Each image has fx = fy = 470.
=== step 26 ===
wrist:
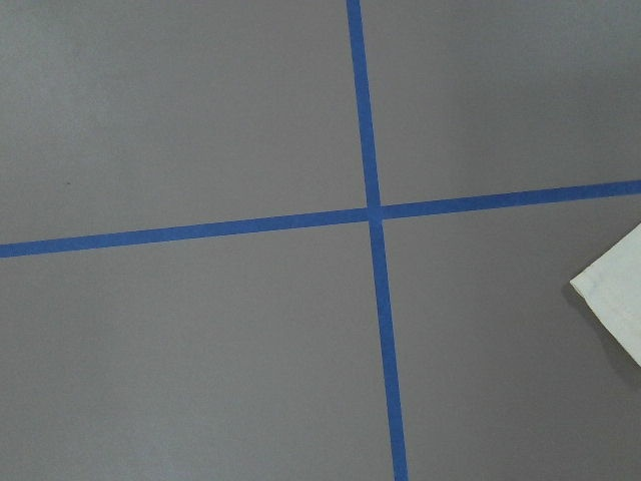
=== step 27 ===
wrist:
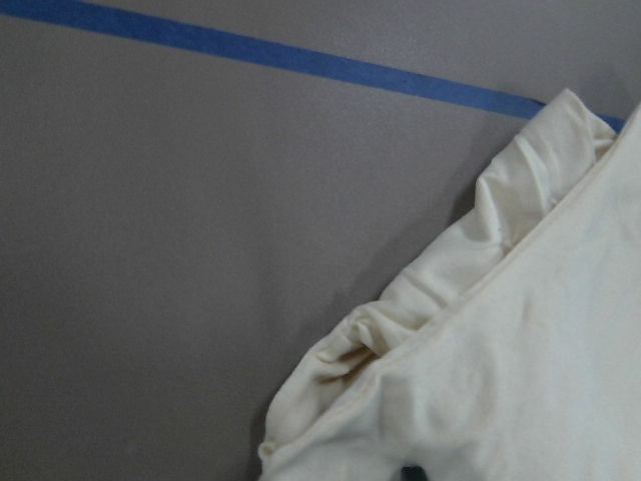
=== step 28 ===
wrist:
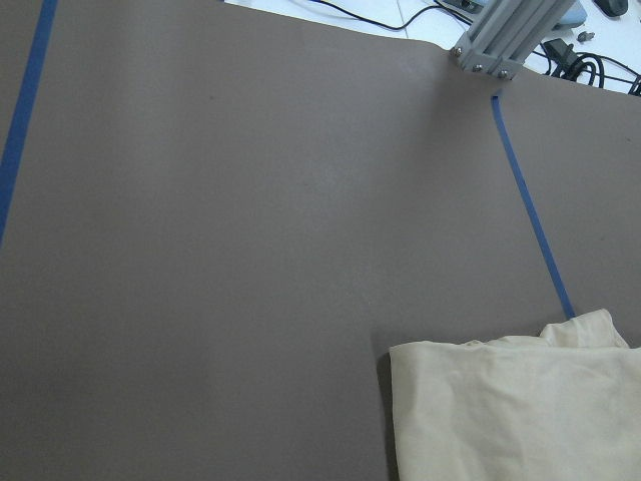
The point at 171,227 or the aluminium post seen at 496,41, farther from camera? the aluminium post seen at 496,41
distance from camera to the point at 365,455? roughly 0.267 m
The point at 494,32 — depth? roughly 0.437 m
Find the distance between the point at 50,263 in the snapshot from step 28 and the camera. roughly 0.260 m
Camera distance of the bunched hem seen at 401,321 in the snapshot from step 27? roughly 0.155 m
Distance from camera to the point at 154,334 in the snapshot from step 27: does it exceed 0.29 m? no
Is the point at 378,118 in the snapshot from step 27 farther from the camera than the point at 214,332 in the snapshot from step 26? no
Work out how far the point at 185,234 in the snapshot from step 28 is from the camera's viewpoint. roughly 0.295 m
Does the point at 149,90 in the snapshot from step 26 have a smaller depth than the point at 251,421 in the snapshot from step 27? no
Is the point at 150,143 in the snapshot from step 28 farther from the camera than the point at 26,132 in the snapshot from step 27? yes
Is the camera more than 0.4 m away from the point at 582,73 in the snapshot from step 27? no
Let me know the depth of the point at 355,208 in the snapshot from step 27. roughly 0.173 m
